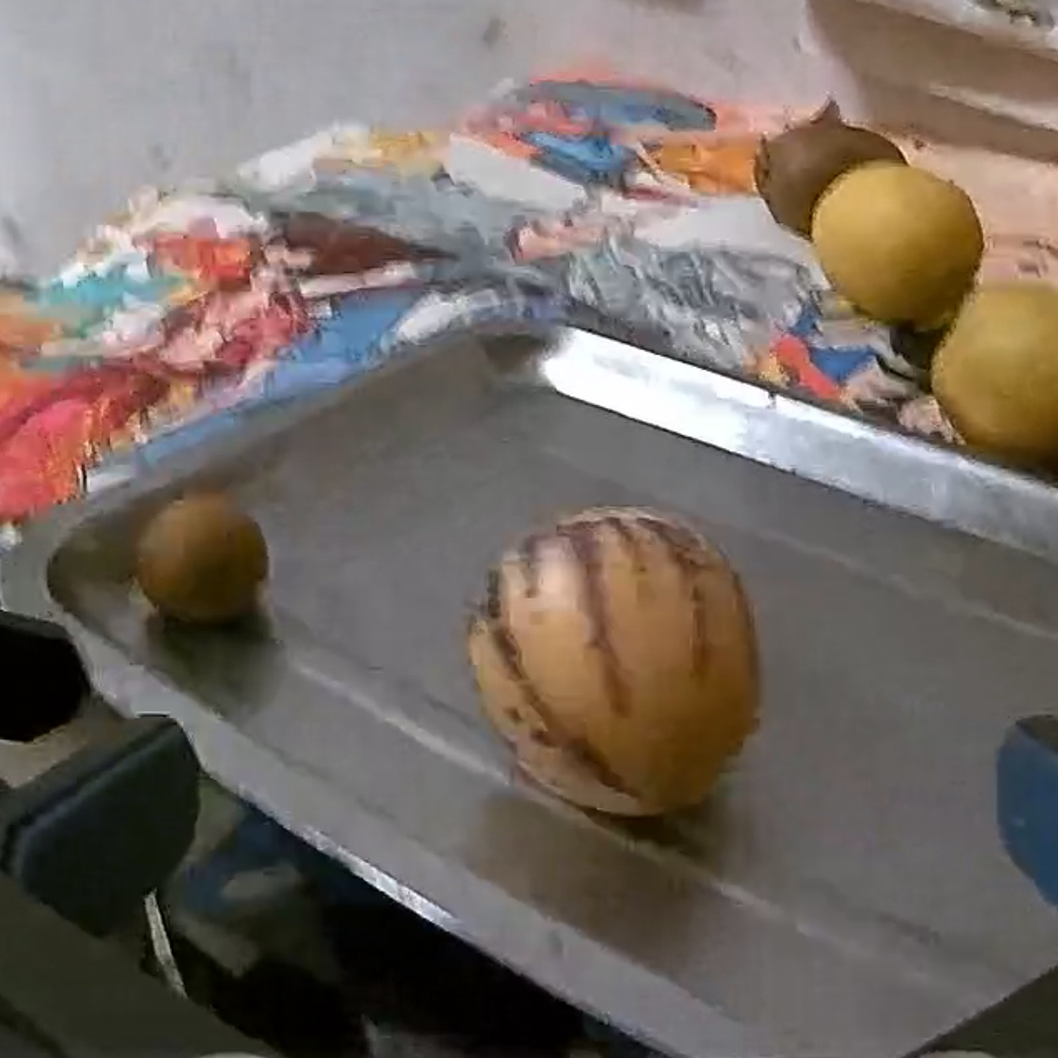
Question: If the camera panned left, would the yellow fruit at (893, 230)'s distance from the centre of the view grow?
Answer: yes

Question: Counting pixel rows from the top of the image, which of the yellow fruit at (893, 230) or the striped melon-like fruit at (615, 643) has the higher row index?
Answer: the striped melon-like fruit

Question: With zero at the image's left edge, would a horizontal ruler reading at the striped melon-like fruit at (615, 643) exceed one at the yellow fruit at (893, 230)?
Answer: no

